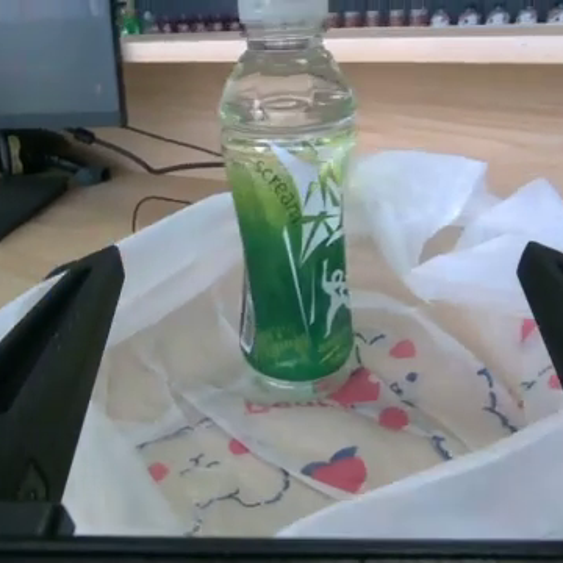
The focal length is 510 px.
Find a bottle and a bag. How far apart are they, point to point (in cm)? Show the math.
Bottle: at (286, 102), depth ~ 21.1 cm
Bag: at (246, 462), depth ~ 25.8 cm
Offset in the image plane ~ 16.7 cm
Depth offset = 25.8 - 21.1 = 4.7 cm
Straight-line distance = sqrt(offset in the image plane**2 + depth offset**2) = sqrt(16.7**2 + 4.7**2) = 17.3 cm
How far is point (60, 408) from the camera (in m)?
0.085
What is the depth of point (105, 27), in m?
0.466
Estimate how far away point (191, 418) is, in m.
0.283
